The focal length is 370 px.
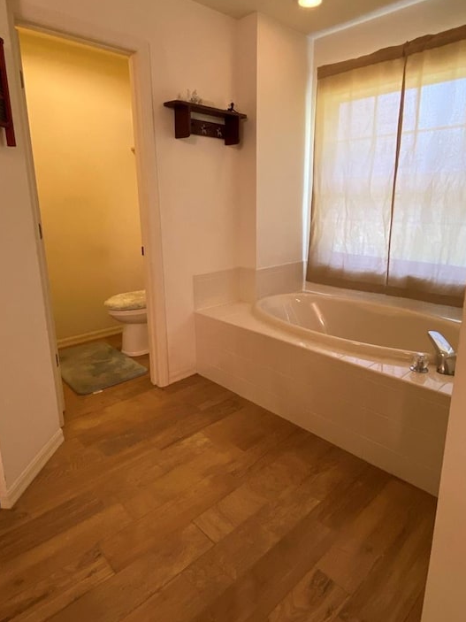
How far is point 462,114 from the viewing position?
1.94m

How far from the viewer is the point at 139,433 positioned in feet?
6.84

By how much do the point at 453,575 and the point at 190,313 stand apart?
205 centimetres

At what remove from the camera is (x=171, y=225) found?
7.78 ft

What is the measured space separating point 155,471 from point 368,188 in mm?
2124

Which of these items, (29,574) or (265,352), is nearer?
(29,574)

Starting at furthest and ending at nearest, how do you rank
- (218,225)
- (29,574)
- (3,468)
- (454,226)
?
(218,225), (454,226), (3,468), (29,574)

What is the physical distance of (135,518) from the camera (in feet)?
5.06

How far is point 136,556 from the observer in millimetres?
1386

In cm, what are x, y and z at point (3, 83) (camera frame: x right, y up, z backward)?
(-89, 89, -144)

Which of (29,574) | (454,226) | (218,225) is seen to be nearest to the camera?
(29,574)

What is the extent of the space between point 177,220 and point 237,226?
1.70ft

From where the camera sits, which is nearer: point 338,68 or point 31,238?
point 31,238

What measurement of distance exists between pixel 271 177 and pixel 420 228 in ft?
3.46

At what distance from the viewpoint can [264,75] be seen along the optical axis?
2.38 m

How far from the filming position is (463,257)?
2.11 meters

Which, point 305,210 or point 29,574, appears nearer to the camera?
point 29,574

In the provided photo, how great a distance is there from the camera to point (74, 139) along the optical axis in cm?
307

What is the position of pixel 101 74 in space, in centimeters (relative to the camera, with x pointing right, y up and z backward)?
(-110, 199, -306)

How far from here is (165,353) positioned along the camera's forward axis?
254 centimetres

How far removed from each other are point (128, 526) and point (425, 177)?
2340 mm

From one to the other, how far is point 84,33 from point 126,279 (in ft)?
6.99

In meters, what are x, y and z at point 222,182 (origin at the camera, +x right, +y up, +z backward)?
(-0.07, 0.90, -2.56)
